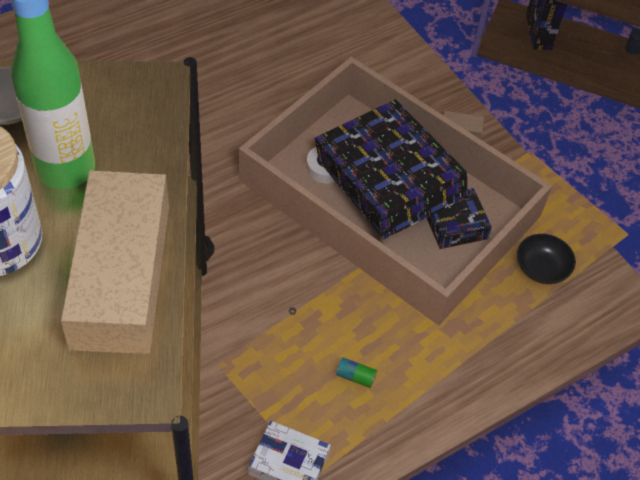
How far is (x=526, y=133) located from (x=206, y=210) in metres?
1.527

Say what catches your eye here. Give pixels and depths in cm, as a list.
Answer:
- bowl (546, 258): 155.2 cm

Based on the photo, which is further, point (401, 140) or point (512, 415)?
point (401, 140)

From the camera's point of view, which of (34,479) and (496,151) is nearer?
(34,479)

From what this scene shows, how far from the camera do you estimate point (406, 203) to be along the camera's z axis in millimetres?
1465

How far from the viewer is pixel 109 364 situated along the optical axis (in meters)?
0.946

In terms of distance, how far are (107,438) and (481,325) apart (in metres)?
0.587

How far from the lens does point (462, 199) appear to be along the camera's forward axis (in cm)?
152.2

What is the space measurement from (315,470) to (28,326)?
0.484 meters

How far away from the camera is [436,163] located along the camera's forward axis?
4.933 ft

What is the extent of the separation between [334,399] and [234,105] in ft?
1.773

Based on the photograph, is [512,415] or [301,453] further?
[512,415]

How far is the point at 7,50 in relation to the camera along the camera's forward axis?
1736mm

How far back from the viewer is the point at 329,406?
1.397 m

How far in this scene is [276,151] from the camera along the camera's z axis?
163.0 cm

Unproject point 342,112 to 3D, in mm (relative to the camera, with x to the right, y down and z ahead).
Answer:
(36, -204, 1696)

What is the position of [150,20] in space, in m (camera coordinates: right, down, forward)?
(-0.288, -0.373, 1.796)

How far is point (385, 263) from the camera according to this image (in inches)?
57.91
